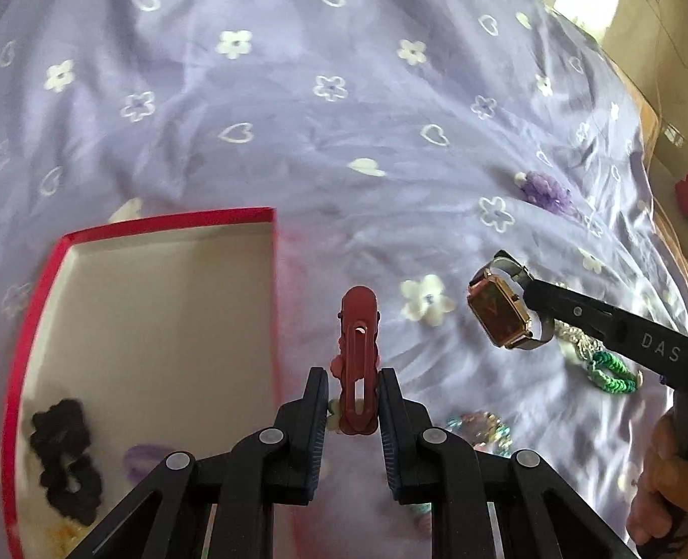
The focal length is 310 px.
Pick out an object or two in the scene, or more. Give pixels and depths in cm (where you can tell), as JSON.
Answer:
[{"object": "red-rimmed box", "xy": [163, 219], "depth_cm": 21.9}, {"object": "black scrunchie", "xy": [65, 459]}, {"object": "watch", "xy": [499, 314], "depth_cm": 13.8}, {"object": "dark red hair clip", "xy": [358, 355], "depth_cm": 11.7}, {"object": "purple hair tie", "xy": [142, 461]}]

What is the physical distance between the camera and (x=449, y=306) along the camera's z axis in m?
0.225

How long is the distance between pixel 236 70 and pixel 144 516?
415 mm

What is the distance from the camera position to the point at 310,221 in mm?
254

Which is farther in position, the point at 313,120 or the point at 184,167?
the point at 313,120

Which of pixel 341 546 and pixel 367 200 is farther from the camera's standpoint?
pixel 367 200

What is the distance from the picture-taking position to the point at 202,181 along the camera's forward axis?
26.5 cm

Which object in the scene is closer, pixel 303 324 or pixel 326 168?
pixel 303 324

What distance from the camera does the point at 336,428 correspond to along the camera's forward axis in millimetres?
110

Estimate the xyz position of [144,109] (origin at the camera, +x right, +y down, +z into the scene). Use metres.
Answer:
(-0.239, -0.208, 0.275)

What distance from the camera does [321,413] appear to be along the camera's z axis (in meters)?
0.092

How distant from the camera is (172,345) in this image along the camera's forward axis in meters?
0.181

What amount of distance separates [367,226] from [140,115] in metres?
0.304

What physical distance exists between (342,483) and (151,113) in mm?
409

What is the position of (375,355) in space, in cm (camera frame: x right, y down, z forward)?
(1.2, 3.0, 11.9)

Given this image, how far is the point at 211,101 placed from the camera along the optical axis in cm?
30.4

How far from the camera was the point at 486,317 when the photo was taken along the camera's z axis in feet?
0.471

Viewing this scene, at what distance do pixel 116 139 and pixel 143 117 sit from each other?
4.2 centimetres
